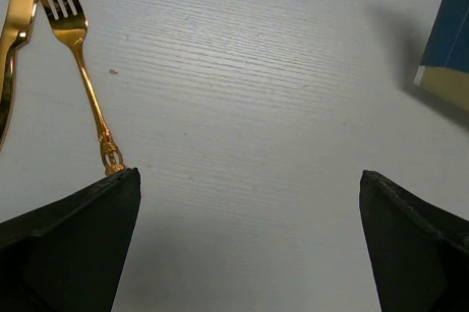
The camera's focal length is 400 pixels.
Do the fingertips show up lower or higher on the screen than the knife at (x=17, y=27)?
Lower
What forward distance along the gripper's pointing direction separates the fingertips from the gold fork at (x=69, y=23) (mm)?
About 176 mm
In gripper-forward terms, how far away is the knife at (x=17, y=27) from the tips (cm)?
About 16.7 cm
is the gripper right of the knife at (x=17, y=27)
Yes
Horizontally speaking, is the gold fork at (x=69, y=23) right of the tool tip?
No
